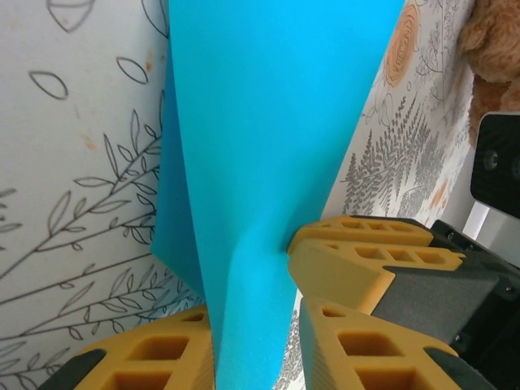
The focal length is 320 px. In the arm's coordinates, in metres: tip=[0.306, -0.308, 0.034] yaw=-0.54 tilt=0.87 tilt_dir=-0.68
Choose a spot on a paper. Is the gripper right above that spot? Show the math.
Paper: pixel (260, 146)
Spot straight below the gripper: (221, 285)
Gap right in the image ≈ 0.023 m
Gap up in the image ≈ 0.039 m
Image right, in the arm's axes = (cos(yaw), sin(yaw)) = (cos(-0.54), sin(-0.54)) = (0.858, -0.514)
Image up, in the arm's axes = (-sin(yaw), cos(yaw)) = (0.514, 0.858)
Move = gap right × image right + gap up × image up = 0.023 × (0.858, -0.514) + 0.039 × (0.514, 0.858) = (0.040, 0.022) m
Target = tip + move = (0.306, -0.308) + (0.040, 0.022) = (0.346, -0.286) m
Length of the move = √(0.040² + 0.022²) = 0.046 m
Lined up (within 0.02 m)? 0.046 ≥ 0.02, so no
